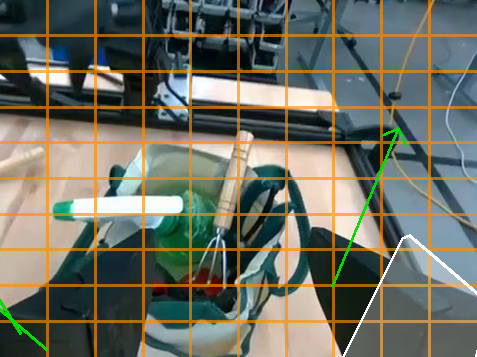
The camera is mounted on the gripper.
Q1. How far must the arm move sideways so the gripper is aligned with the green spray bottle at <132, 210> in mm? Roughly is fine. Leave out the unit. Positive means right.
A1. -57

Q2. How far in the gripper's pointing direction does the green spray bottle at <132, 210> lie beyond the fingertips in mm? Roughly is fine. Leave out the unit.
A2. 134

